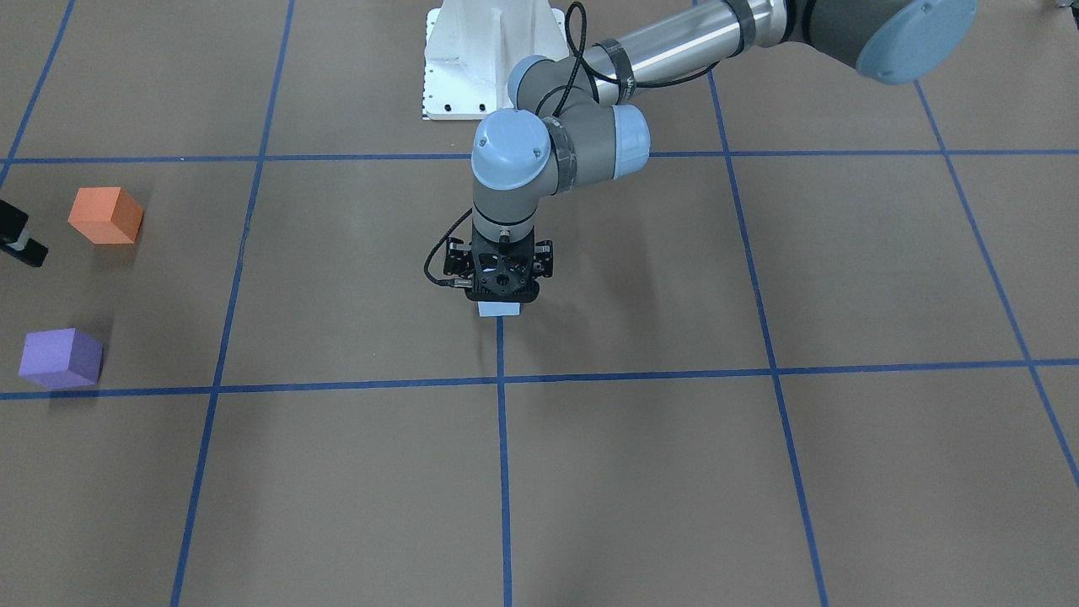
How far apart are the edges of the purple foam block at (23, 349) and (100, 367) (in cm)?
8.5
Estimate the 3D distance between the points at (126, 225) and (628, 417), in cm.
80.3
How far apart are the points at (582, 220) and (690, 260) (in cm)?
18.6
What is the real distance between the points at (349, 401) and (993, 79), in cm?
131.7
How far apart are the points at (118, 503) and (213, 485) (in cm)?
11.9
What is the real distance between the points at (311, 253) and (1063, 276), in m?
1.216
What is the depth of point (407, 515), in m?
0.753
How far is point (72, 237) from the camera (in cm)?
88.7
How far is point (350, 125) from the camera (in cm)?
101.0
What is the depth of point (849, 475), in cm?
80.4
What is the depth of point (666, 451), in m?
0.806
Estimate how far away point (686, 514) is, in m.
0.772
